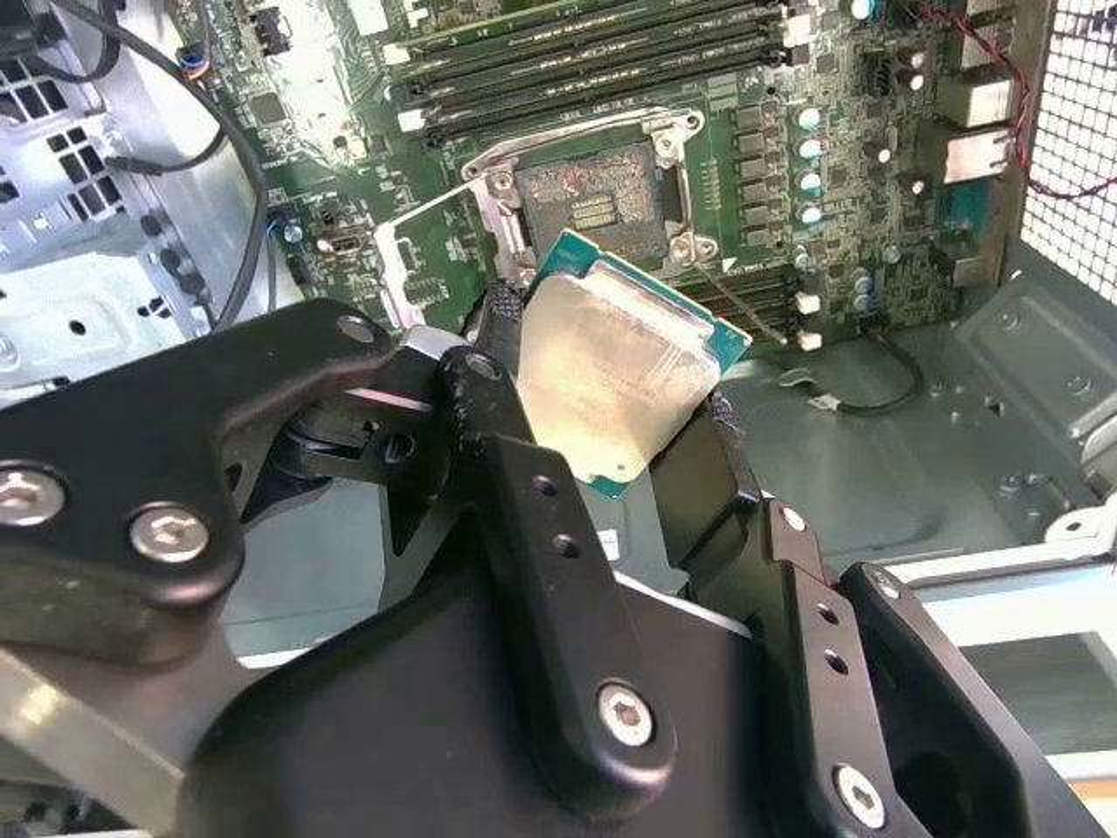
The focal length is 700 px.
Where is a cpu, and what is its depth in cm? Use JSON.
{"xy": [616, 376], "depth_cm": 14.3}
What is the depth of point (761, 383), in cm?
34.0
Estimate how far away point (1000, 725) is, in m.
0.090
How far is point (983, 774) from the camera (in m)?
0.085
